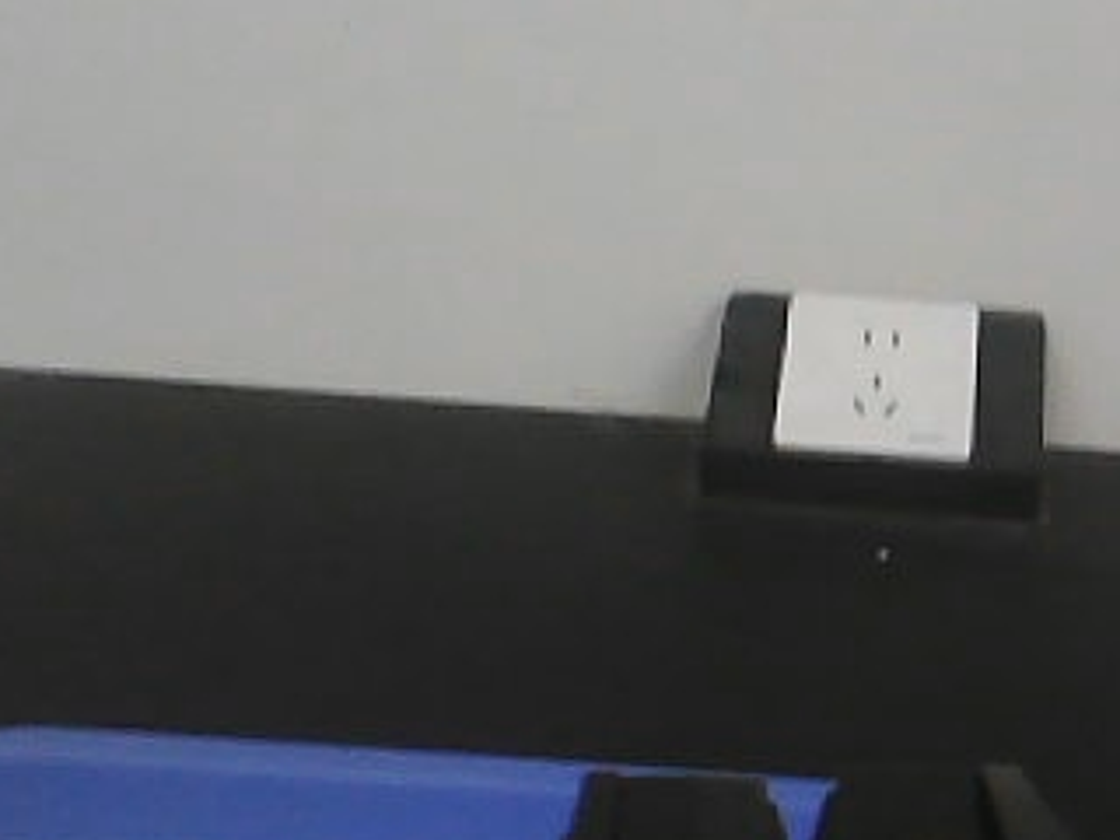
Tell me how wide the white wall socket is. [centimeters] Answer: ~8.6 cm.
